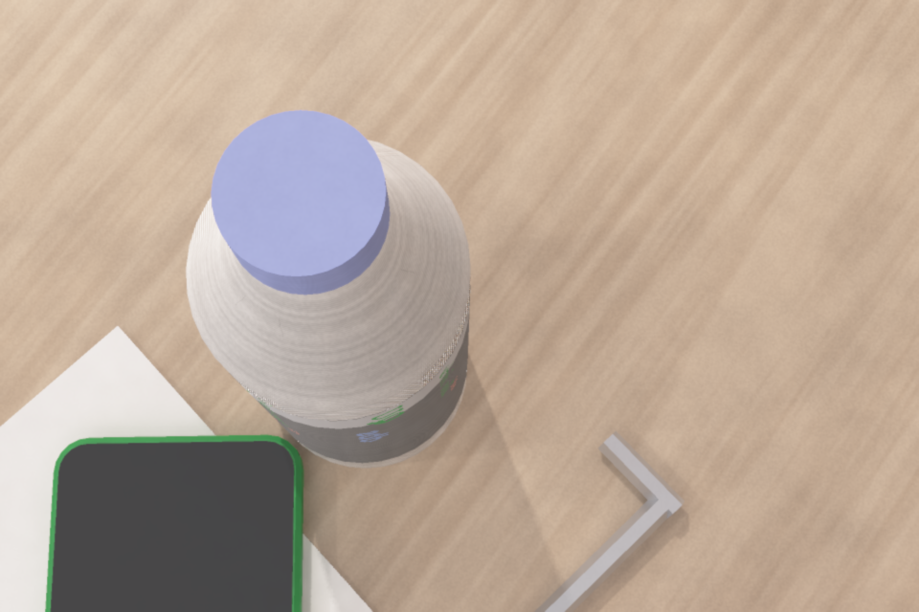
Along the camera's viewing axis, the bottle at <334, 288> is 22 cm out.
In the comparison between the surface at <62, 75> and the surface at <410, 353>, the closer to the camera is the surface at <410, 353>.
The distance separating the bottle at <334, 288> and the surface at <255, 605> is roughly 16 cm.
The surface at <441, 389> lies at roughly 30 cm from the camera.
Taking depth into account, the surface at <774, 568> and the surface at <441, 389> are 13 cm apart.
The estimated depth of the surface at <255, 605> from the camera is 35 cm.
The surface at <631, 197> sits 39 cm from the camera.
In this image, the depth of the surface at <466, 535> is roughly 37 cm.
